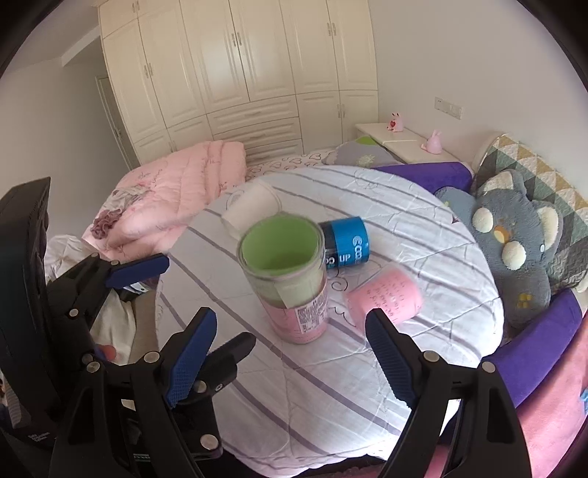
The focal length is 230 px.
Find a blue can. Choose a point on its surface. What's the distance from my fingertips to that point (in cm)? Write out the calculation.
Where the fingertips would meet: pixel (291, 314), depth ≈ 12.9 cm
Blue can: pixel (345, 243), depth ≈ 27.3 cm
Forward = object depth - fingertip depth = 27.3 - 12.9 = 14.4 cm
Right of the fingertips ≈ 6.7 cm
Down from the fingertips ≈ -4.7 cm
Distance = sqrt(forward^2 + right^2 + down^2) = sqrt(14.4^2 + 6.7^2 + (-4.7)^2) = 16.6 cm
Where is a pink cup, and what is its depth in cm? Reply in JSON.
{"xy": [386, 298], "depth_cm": 20.9}
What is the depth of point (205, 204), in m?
0.879
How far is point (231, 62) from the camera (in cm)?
133.6
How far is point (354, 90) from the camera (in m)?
1.626
